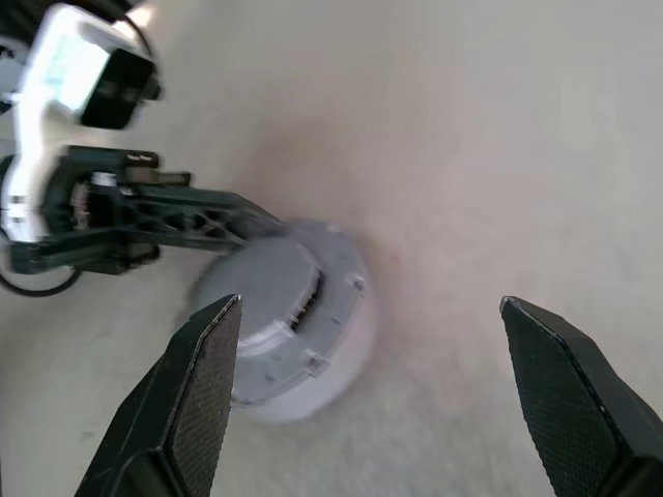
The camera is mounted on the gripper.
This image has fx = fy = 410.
the closed housing located at [295, 330] → the spot at pixel [333, 340] length - 15 millimeters
camera depth of the spot at pixel [333, 340] - 144 millimeters
the closed housing located at [295, 330] or the spot at pixel [323, 233] farther away - The spot at pixel [323, 233]
farther from camera (the spot at pixel [61, 215] vs the spot at pixel [524, 333]) - The spot at pixel [61, 215]
